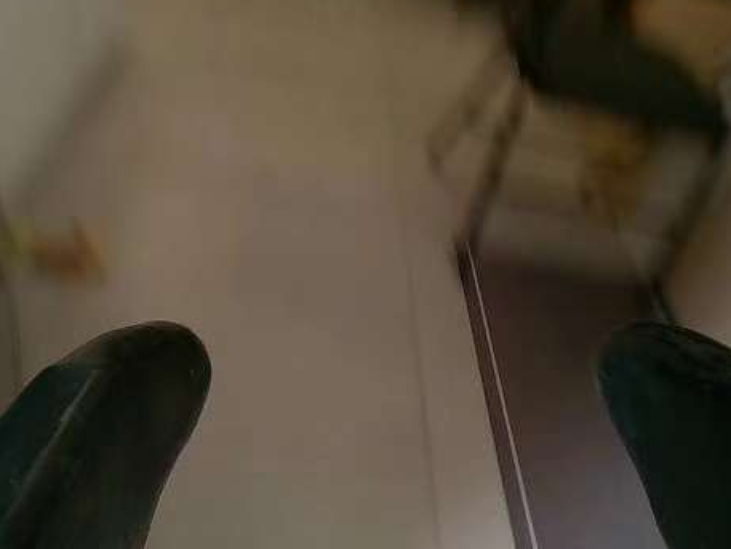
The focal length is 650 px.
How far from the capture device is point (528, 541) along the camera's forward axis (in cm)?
96.1

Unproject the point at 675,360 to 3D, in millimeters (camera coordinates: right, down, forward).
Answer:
(40, 11, 83)

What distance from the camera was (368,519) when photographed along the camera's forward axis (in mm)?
897

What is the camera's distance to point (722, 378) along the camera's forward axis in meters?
0.076

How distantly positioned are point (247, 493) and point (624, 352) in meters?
0.854

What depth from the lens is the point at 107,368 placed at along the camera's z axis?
0.076 m

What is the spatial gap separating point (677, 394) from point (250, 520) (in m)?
0.862

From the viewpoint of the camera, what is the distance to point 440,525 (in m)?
0.921

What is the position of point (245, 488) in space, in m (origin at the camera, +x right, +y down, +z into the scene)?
(-0.164, 0.292, 0.875)

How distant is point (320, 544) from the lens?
86.4cm

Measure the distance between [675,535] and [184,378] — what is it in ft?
0.241

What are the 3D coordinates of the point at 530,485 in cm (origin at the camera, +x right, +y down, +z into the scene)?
(26.4, 33.9, 103.7)

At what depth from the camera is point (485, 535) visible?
935 millimetres

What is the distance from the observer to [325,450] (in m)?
0.938

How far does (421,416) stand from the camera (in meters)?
1.034
